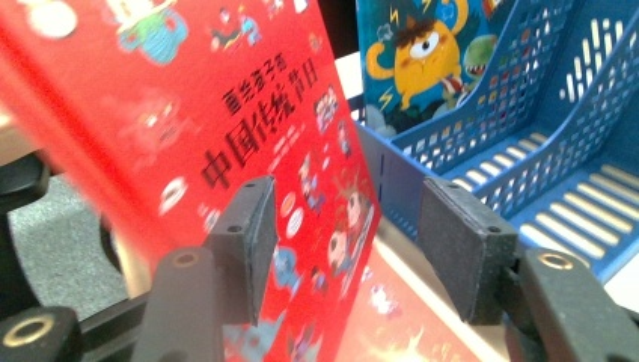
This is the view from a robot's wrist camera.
| farther from lens, the spot at (252, 288) or the spot at (585, 217) | spot at (585, 217) |
| distance from camera to the spot at (155, 162) (inches) | 4 |
| camera range to the spot at (476, 337) (inches) | 9 |
